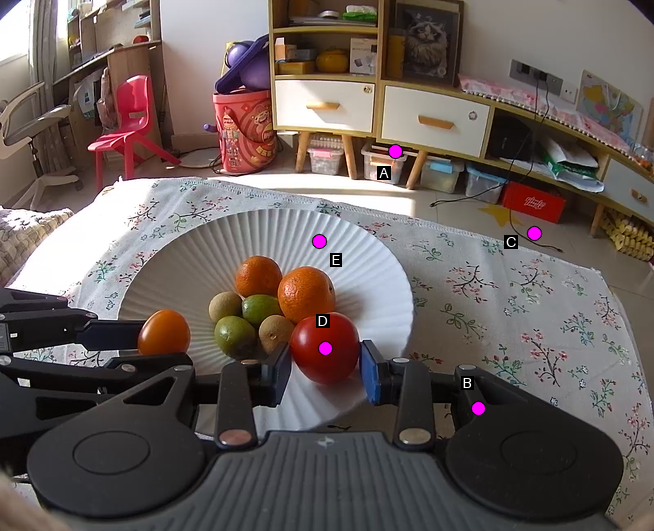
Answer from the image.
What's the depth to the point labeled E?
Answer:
Roughly 0.266 m from the viewpoint.
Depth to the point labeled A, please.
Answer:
About 1.059 m from the camera.
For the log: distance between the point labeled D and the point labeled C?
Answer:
That's roughly 1.147 m.
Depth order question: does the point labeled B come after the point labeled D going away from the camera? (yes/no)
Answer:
no
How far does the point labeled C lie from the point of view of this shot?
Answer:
About 0.942 m.
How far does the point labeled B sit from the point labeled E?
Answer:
Straight line: 0.217 m.
